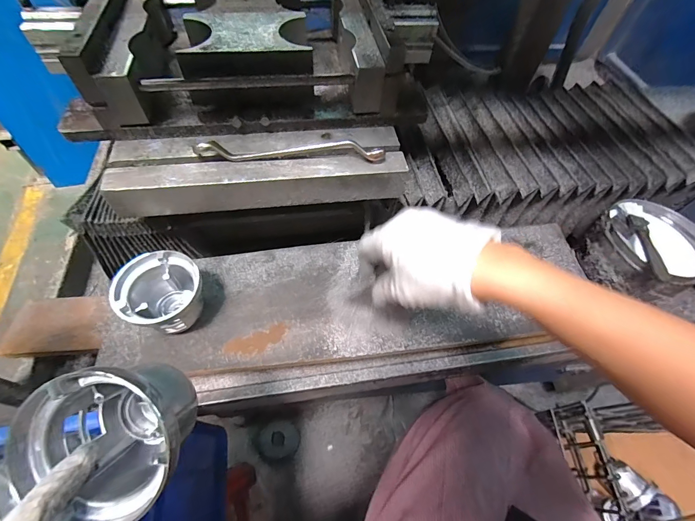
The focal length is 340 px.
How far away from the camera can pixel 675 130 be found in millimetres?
581

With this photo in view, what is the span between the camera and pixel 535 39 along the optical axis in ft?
2.578

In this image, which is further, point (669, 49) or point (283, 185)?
point (669, 49)

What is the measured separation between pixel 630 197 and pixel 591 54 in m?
0.796

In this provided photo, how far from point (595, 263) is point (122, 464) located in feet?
2.120

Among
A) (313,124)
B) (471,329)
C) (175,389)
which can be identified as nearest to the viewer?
(175,389)

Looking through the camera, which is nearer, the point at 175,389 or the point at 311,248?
the point at 175,389

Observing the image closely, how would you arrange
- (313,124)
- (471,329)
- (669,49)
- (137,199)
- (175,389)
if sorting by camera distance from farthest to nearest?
(669,49) → (471,329) → (313,124) → (137,199) → (175,389)

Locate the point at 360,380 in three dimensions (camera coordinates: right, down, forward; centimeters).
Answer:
(1.8, 17.1, 48.0)

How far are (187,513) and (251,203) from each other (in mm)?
398

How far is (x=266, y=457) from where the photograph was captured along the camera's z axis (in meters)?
0.924

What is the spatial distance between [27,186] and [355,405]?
1577mm

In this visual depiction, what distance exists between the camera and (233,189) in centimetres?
38.3

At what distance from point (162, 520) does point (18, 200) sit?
1.606m

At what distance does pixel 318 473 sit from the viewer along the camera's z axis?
92.3 cm

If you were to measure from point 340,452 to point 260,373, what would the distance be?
0.586 m

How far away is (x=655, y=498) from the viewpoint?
70.4cm

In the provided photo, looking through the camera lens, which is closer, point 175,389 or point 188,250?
point 175,389

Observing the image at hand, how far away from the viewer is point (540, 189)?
519mm

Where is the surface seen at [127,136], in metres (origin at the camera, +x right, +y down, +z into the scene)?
(-0.256, -0.144, 0.391)

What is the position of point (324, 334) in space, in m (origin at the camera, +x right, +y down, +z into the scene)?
(-0.032, 0.100, 0.454)

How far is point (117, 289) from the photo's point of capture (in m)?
0.383

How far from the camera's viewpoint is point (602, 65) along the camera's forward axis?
1.035 m
